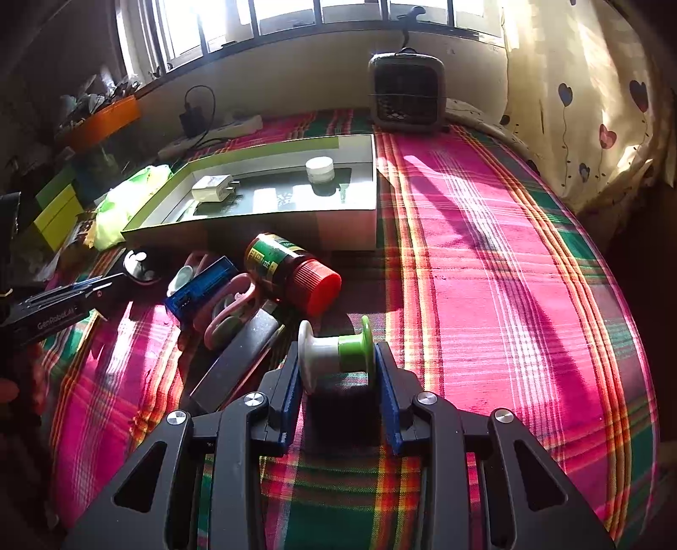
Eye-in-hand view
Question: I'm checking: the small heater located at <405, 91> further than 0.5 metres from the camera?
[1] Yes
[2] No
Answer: 2

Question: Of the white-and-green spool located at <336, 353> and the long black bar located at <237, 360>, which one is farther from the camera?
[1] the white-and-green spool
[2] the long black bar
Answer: 2

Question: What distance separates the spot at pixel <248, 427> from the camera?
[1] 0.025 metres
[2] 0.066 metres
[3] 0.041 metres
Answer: 2

